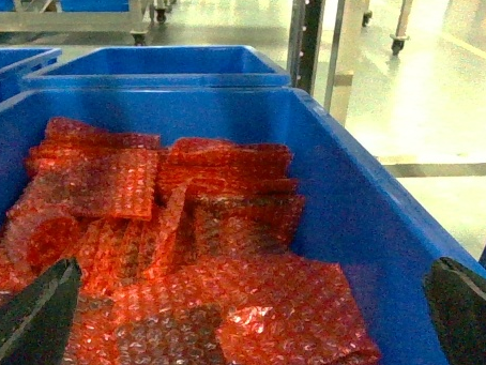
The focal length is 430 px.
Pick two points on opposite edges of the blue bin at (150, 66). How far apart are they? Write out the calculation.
Actual span ≈ 35.4 cm
Edges: (46, 67), (277, 65)
Span in pixels = √((277 - 46)² + (67 - 65)²) = 231 px
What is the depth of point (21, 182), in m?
0.47
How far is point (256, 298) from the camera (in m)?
0.28
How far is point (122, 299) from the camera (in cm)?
29.0
